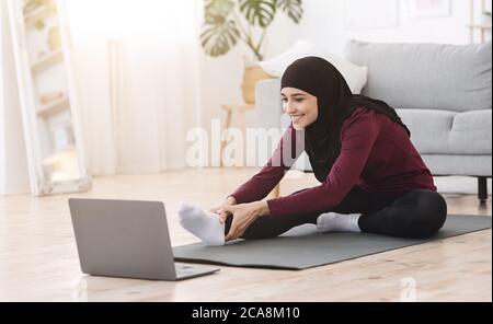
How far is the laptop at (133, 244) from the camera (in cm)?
347.2
